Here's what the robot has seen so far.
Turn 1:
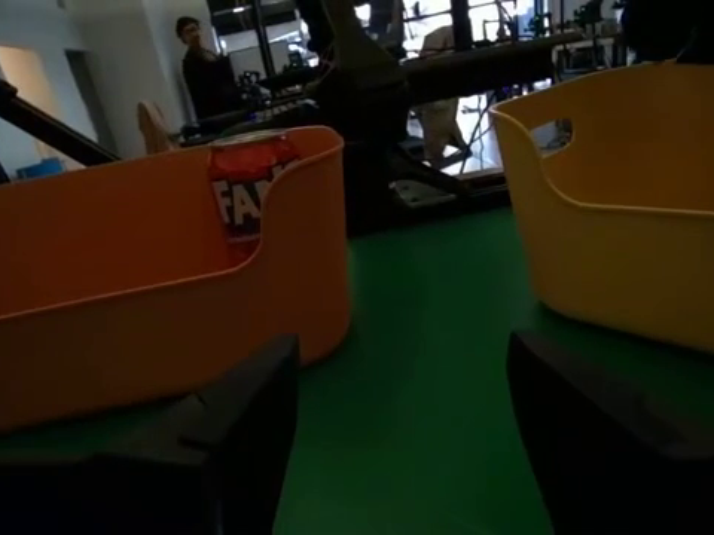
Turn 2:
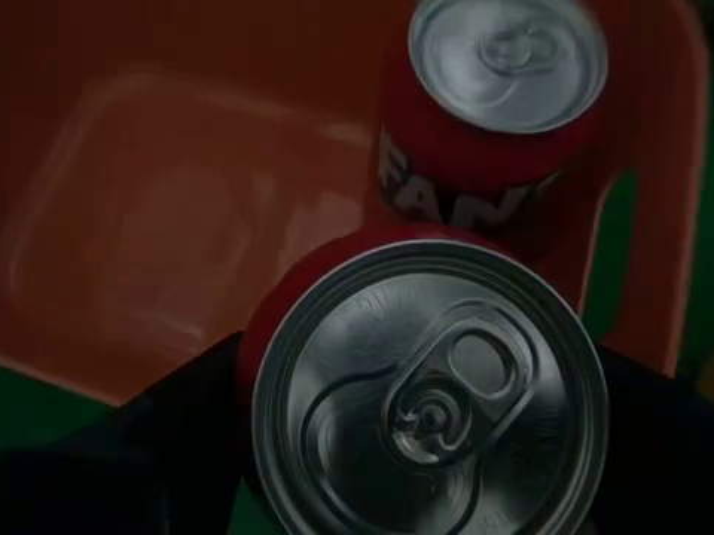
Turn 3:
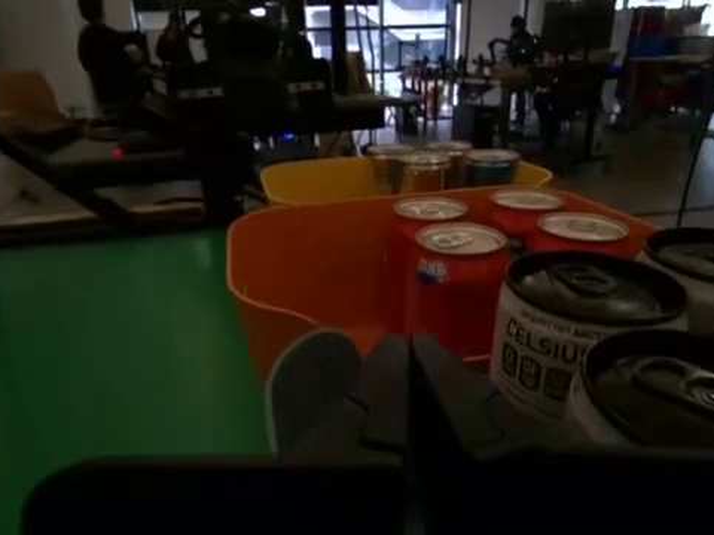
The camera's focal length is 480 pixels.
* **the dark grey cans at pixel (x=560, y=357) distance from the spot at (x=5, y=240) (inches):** 30.8
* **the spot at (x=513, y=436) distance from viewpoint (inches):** 2.4
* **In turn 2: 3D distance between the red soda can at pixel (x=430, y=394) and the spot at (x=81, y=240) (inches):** 8.6
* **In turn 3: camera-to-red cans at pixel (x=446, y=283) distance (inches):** 11.1
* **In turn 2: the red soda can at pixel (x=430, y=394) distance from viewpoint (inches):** 2.9
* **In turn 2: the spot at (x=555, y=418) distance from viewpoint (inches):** 3.0
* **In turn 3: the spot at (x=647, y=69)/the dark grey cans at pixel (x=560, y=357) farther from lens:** spot at (x=647, y=69)
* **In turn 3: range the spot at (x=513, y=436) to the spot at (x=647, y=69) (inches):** 250.6
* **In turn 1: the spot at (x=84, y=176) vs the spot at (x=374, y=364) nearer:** spot at (x=374, y=364)
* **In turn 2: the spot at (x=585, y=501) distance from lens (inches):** 2.9
